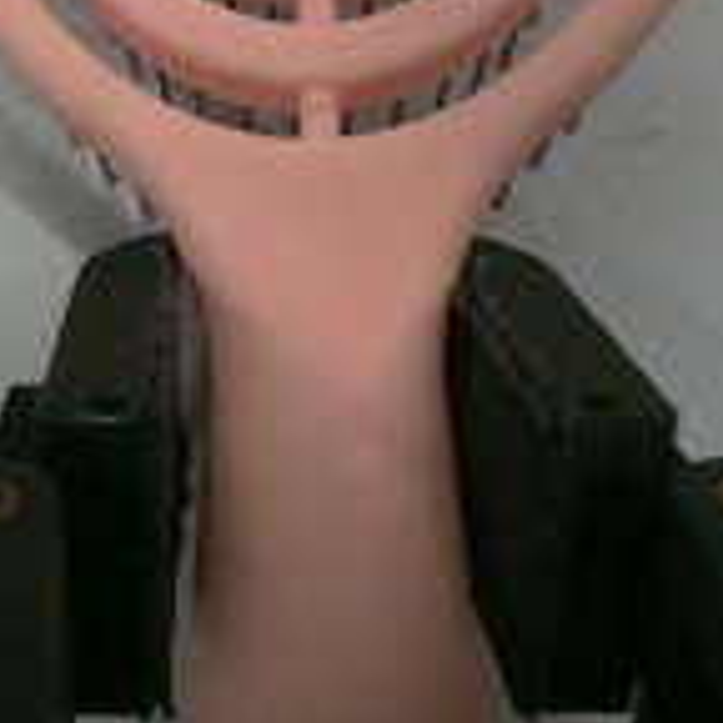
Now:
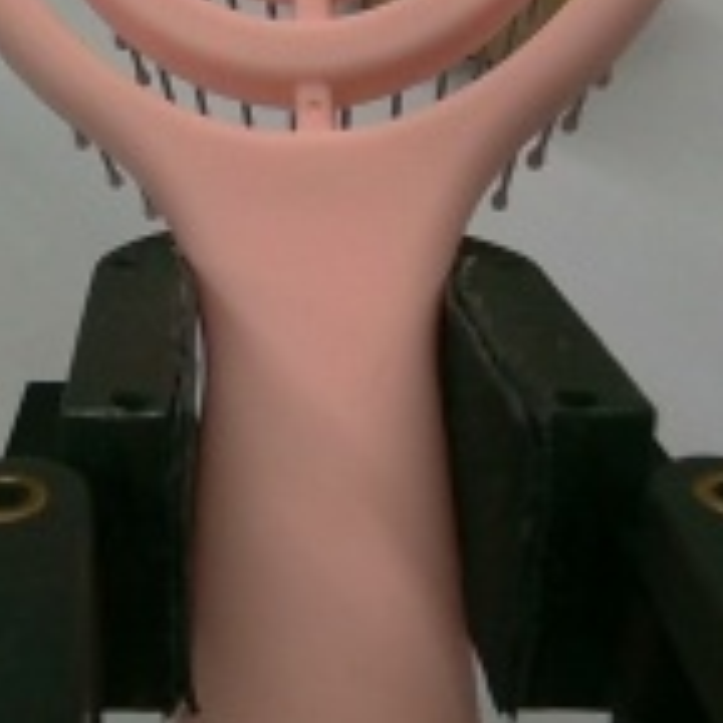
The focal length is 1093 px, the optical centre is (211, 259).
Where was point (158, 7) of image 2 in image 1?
moved
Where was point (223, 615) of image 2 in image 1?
moved
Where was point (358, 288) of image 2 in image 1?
moved
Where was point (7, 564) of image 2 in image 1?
on the gripper
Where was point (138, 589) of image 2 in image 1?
on the gripper
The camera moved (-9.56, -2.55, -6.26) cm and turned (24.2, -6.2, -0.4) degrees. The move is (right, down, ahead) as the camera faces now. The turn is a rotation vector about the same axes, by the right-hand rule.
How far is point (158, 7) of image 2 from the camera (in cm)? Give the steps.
In image 1: it moved, so can't triangulate
Estimated depth ~ 7.6 cm
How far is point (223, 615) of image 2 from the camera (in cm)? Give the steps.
In image 1: it moved, so can't triangulate
Estimated depth ~ 8.2 cm
